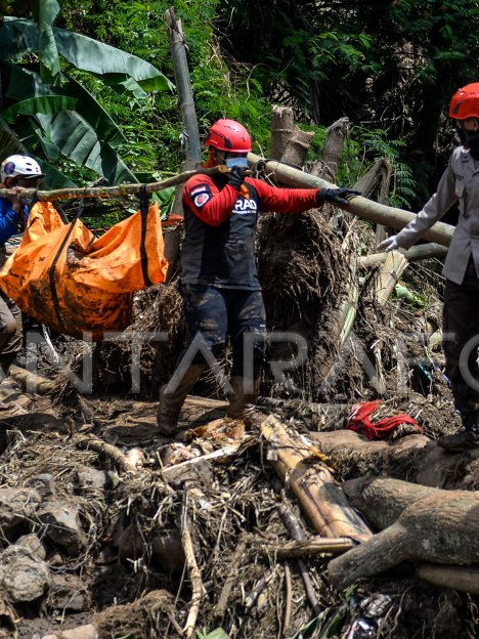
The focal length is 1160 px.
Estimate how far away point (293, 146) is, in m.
8.859
